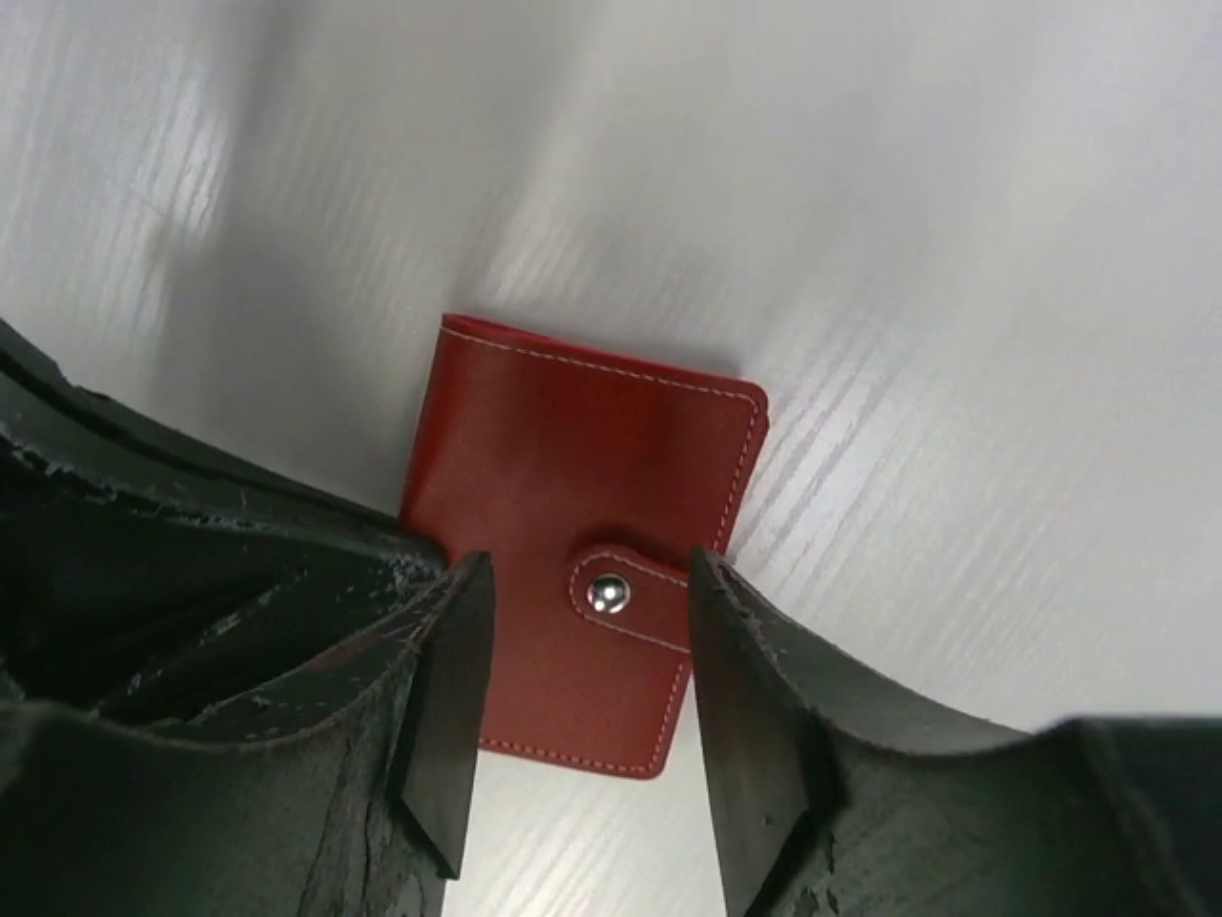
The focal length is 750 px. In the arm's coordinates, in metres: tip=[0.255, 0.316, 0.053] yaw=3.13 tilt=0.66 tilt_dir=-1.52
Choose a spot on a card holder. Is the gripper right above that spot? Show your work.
Card holder: at (556, 461)
Spot straight below the gripper: (598, 530)
Offset right in the image ≈ -0.010 m
Offset up in the image ≈ 0.017 m
Image right, in the arm's axes = (cos(yaw), sin(yaw)) = (cos(3.13), sin(3.13)) = (-1.000, 0.012)
Image up, in the arm's axes = (-sin(yaw), cos(yaw)) = (-0.012, -1.000)
Move = offset right × image right + offset up × image up = -0.010 × (-1.000, 0.012) + 0.017 × (-0.012, -1.000) = (0.010, -0.017) m
New position = tip + move = (0.255, 0.316) + (0.010, -0.017) = (0.265, 0.299) m
Length of the move = √(0.010² + (-0.017)²) = 0.01972 m
Lined up (within 0.02 m)? 0.01972 < 0.02, so yes
